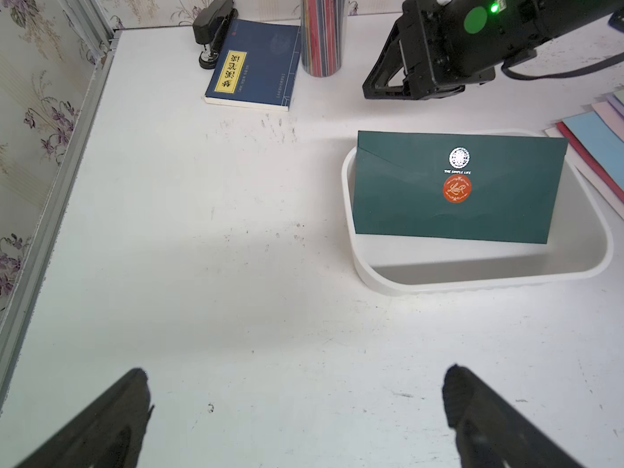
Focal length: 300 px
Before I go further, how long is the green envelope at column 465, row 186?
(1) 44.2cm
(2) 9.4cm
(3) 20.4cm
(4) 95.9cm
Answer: 3
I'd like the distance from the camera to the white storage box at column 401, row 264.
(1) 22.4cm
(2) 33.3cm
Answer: 2
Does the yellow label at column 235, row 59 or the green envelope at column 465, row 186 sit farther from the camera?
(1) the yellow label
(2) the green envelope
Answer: 1
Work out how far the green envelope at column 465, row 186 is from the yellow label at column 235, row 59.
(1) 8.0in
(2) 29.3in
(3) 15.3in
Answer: 3
